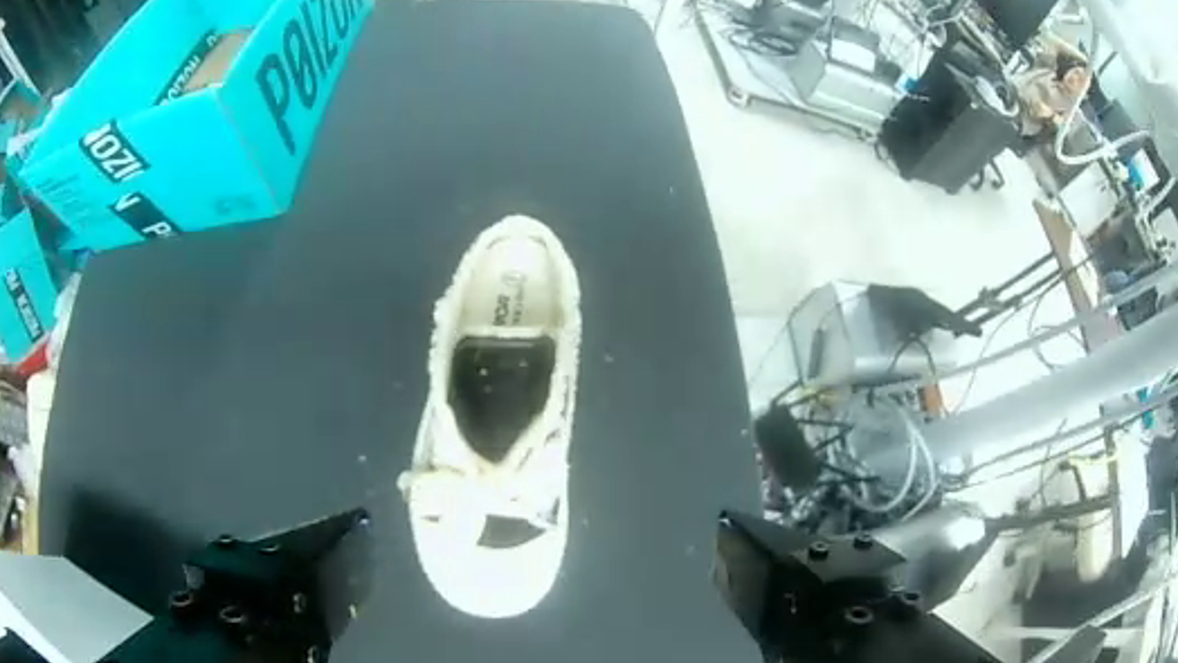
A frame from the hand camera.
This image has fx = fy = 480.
How far apart are the shoebox located at x=185, y=126 and the shoe located at x=486, y=486 in real space, point to point?
Close to 13.2 inches.
Determine the physical width of the shoe located at x=486, y=486.
Maybe 3.0 inches.
